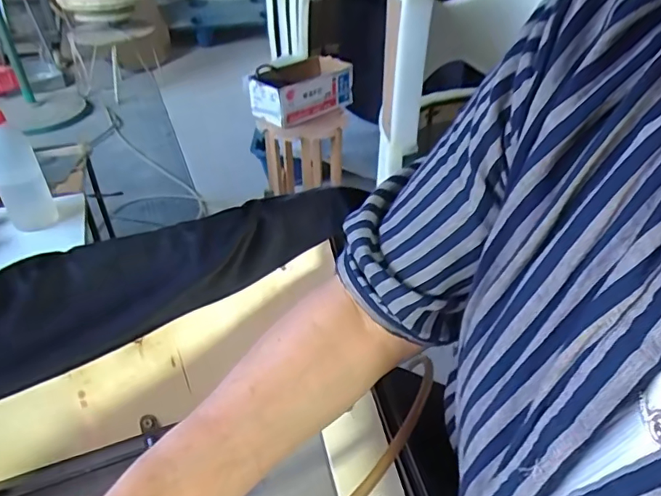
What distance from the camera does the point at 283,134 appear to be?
1251 mm

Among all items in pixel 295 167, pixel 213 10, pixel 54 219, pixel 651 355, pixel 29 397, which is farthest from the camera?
pixel 213 10

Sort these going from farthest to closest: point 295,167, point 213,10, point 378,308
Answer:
point 213,10 → point 295,167 → point 378,308

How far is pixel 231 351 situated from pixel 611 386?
29.8cm

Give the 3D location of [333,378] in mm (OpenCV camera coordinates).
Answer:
(2, 86, 334)

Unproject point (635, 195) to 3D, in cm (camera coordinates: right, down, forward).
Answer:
(10.6, -1.8, 17.6)

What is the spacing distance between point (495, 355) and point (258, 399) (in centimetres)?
14.9

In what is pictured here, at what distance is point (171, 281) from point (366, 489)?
0.658 feet

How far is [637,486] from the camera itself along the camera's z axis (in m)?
0.157

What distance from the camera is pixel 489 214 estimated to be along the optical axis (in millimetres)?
257

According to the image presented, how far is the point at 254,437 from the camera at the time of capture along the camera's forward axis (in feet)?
1.004

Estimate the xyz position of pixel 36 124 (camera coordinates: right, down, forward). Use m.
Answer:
(-0.982, -0.411, 1.700)

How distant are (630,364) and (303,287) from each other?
27.8 cm

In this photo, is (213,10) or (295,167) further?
(213,10)

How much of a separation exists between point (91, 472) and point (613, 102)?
0.410m

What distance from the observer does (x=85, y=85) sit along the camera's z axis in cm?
178.5

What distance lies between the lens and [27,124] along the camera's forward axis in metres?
1.683

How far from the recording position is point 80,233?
855 mm

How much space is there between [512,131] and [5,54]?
181.5 cm

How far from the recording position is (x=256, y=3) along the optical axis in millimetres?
2231

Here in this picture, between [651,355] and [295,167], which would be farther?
[295,167]

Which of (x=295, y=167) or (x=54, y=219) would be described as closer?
(x=54, y=219)

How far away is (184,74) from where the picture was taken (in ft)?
6.971
